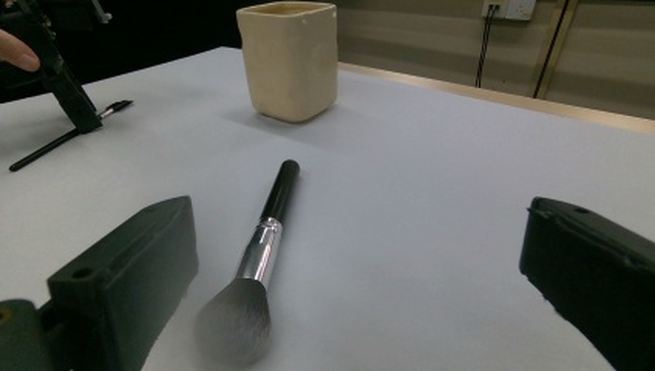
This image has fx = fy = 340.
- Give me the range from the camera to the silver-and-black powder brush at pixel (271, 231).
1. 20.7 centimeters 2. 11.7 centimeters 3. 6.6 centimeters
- 1.
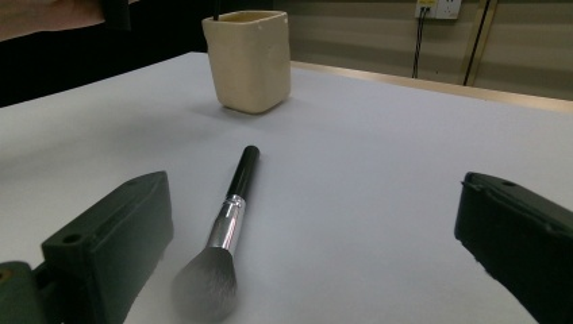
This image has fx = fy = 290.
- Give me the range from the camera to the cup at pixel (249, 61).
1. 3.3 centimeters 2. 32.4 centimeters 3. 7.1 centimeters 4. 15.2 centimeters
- 2.
